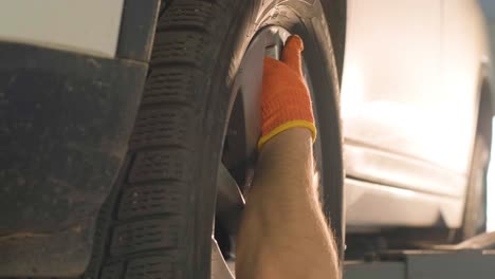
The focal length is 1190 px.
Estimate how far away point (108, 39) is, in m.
1.28
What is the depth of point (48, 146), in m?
1.25
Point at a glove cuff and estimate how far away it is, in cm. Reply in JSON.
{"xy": [287, 128], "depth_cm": 171.0}
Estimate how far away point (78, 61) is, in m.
1.26
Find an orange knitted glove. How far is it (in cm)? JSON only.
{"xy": [285, 94], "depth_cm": 171.7}
